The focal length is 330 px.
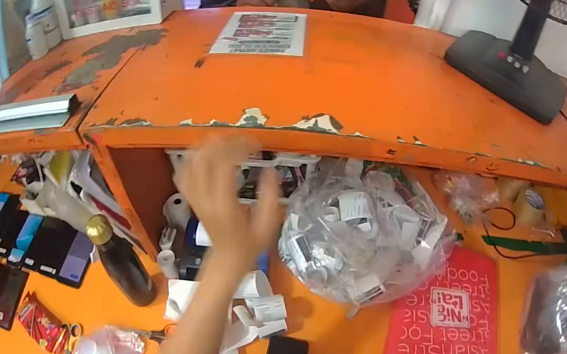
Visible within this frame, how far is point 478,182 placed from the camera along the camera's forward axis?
78.1 centimetres

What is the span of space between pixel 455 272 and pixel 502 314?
15.8cm

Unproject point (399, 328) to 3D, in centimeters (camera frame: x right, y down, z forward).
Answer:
(21.9, 28.5, 54.1)

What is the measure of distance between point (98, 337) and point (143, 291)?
0.468ft

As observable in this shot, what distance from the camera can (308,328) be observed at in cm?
58.2

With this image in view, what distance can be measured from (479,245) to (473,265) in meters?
0.09

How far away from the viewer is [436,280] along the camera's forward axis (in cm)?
59.2

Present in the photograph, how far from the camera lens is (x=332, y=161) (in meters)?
0.65

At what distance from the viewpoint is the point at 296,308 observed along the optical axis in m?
0.62

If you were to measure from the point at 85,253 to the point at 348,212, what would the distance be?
1.972 feet

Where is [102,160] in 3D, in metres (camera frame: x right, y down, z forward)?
(-0.276, -0.033, 0.441)

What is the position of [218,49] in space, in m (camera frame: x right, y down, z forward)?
(-0.108, -0.209, 0.495)

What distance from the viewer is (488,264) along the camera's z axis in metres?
0.65

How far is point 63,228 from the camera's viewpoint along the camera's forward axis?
25.84 inches

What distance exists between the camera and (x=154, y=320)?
0.57 meters

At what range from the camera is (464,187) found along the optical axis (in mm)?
754
